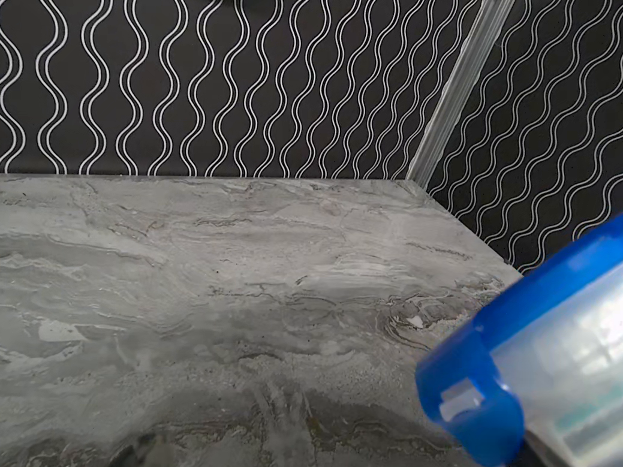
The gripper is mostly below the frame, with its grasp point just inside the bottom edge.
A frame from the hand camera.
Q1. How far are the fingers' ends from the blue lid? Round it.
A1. roughly 4 cm

